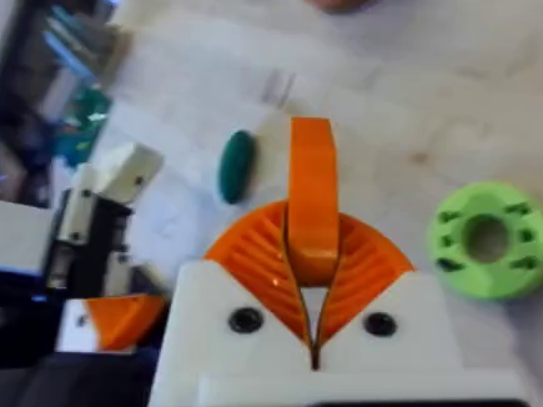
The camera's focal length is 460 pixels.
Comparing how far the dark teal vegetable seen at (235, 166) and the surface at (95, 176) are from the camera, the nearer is the surface at (95, 176).
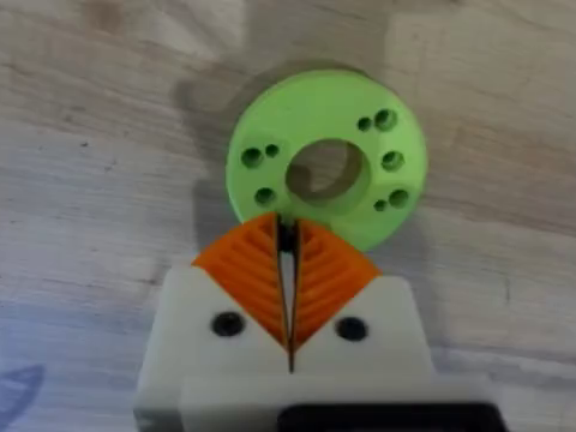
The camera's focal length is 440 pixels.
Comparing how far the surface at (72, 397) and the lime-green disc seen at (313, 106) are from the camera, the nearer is the lime-green disc seen at (313, 106).
